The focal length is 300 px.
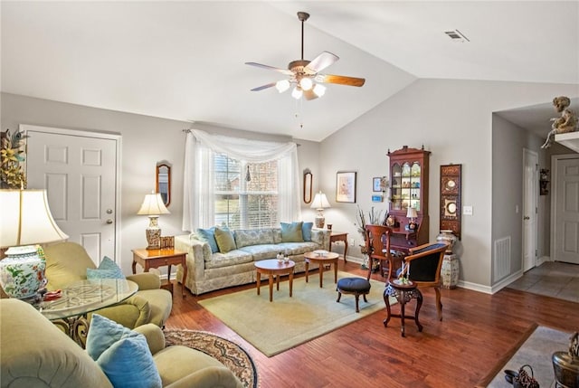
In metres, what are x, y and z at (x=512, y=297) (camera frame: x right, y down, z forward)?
(3.07, 1.42, 4.17)

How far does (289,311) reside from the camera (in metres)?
3.57

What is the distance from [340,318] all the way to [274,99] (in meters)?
3.39

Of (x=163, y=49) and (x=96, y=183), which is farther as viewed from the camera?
(x=96, y=183)

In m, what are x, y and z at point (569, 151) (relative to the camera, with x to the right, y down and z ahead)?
(5.62, -0.85, 6.08)

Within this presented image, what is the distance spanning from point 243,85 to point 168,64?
1.08 metres

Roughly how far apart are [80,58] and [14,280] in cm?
260

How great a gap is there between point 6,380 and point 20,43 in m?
3.57

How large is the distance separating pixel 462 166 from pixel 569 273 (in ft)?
9.89

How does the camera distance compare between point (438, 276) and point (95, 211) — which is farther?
point (95, 211)

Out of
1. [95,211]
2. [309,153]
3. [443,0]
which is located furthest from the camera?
[309,153]

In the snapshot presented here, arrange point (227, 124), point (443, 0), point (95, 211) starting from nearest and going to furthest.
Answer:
1. point (443, 0)
2. point (95, 211)
3. point (227, 124)

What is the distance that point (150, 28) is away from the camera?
305 cm

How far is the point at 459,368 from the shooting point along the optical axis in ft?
8.11

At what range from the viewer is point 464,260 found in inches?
180

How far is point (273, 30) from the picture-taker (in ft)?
11.1

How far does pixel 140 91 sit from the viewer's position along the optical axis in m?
4.02

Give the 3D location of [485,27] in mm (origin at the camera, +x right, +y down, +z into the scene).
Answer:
(1623, -1379, 2512)

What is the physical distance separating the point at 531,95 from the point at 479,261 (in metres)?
2.35

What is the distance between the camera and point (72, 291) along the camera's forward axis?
2.23m

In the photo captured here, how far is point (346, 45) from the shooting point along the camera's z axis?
12.7 ft

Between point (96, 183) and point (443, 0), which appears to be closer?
point (443, 0)

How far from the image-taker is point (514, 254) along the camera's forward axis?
16.3 feet
